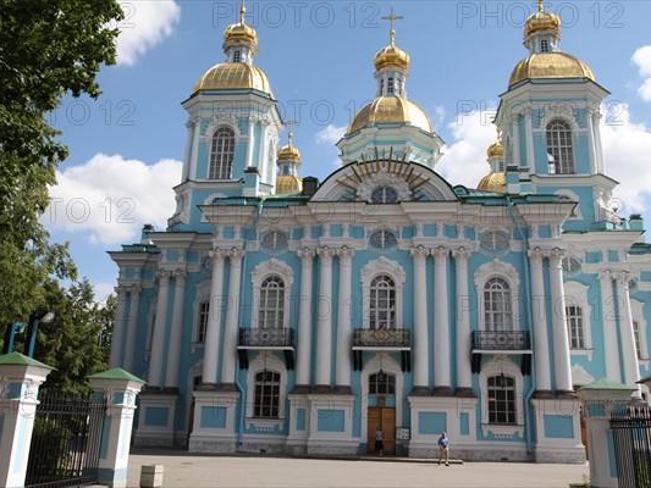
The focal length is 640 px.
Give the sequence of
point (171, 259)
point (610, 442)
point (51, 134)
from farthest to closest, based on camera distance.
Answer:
point (171, 259)
point (51, 134)
point (610, 442)

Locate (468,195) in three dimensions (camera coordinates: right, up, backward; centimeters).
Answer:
(526, 178, -2337)

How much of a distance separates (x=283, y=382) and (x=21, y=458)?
13515 mm

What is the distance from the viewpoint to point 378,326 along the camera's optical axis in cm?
2254

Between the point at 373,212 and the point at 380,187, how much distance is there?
1.14 m

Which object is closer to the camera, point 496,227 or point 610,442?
point 610,442

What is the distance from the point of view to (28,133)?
420 inches

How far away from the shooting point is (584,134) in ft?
86.1

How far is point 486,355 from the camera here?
71.5 feet

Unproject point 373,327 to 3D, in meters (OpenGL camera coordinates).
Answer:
(1.69, -2.97, -22.58)

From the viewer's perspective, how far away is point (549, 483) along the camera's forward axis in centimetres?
1381

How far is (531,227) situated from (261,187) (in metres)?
11.3

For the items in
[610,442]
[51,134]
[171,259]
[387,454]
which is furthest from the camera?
[171,259]

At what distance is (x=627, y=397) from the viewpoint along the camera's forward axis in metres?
10.8

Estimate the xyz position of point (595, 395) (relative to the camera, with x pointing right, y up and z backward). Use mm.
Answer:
(4628, -2607, -10866)

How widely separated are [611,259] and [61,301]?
23301mm

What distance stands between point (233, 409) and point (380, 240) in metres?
7.89

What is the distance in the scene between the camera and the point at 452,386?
70.2 feet

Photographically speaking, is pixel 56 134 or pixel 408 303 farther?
pixel 408 303

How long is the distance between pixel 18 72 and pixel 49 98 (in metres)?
0.92

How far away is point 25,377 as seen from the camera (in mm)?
9391

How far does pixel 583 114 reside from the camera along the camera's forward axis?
86.5 ft

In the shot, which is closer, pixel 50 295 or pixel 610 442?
pixel 610 442
